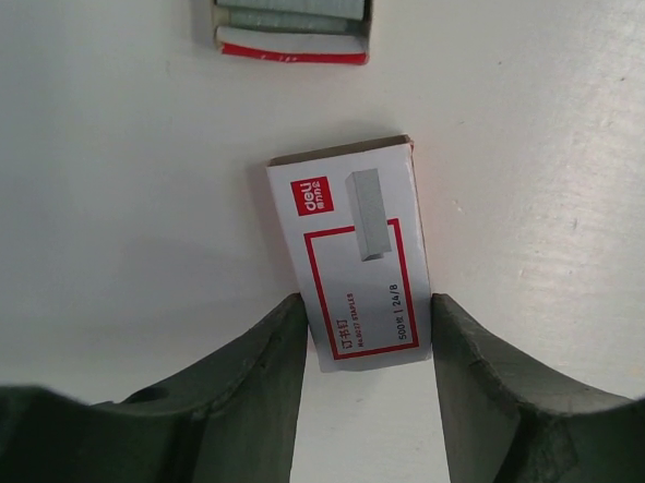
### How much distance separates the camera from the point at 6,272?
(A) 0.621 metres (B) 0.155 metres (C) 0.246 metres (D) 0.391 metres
(B) 0.155 metres

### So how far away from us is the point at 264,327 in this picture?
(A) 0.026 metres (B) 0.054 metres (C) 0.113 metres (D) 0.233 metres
(C) 0.113 metres

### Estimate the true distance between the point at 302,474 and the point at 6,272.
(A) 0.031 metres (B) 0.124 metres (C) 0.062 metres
(B) 0.124 metres

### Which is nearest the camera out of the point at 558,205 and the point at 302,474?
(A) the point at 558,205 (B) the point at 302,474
(A) the point at 558,205

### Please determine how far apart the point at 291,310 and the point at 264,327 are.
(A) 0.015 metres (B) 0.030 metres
(A) 0.015 metres

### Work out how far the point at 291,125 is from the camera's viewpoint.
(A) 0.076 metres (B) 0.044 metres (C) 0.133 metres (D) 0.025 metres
(C) 0.133 metres

